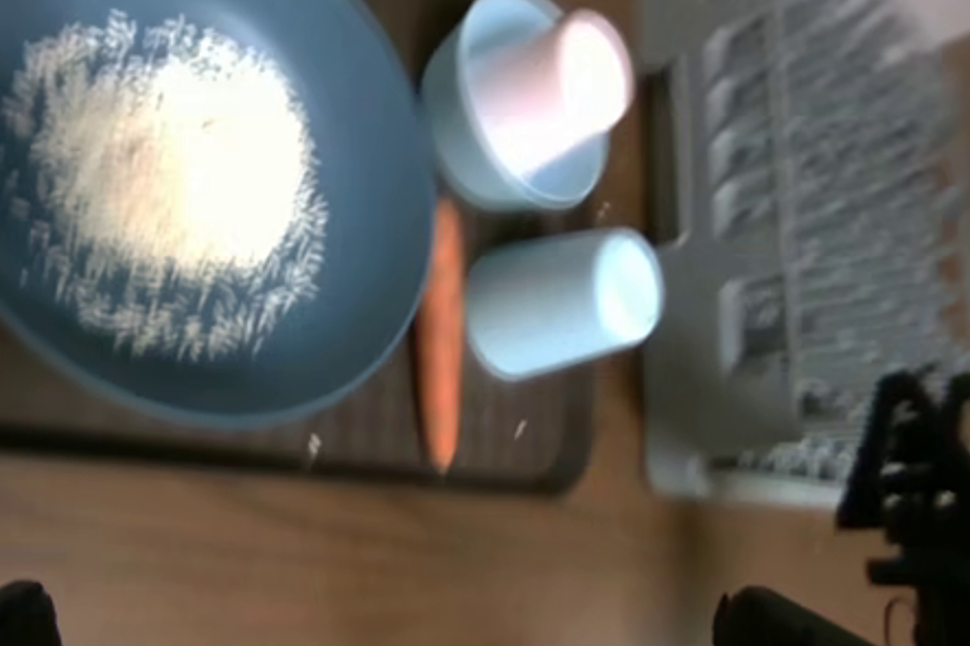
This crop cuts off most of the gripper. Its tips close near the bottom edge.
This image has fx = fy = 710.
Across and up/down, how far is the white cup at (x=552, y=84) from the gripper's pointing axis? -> right 80 millimetres; up 46 millimetres
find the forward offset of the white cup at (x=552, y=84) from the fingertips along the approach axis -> 298 millimetres
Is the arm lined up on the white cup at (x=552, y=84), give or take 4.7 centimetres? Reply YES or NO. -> NO
